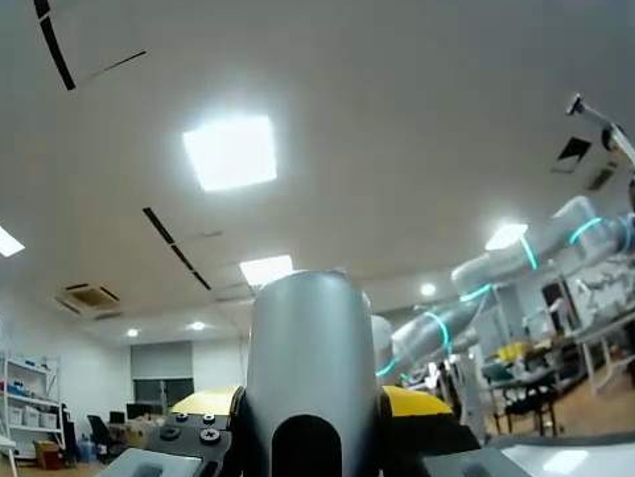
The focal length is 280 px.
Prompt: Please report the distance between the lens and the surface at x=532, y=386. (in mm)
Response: The camera is 1662 mm from the surface at x=532, y=386.

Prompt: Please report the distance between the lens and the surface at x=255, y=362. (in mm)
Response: The camera is 91 mm from the surface at x=255, y=362.

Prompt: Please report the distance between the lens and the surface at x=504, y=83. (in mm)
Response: The camera is 1623 mm from the surface at x=504, y=83.

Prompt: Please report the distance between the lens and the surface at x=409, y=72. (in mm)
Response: The camera is 1577 mm from the surface at x=409, y=72.

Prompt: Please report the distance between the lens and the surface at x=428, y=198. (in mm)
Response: The camera is 2778 mm from the surface at x=428, y=198.

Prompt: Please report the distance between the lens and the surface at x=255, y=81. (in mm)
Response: The camera is 1487 mm from the surface at x=255, y=81.

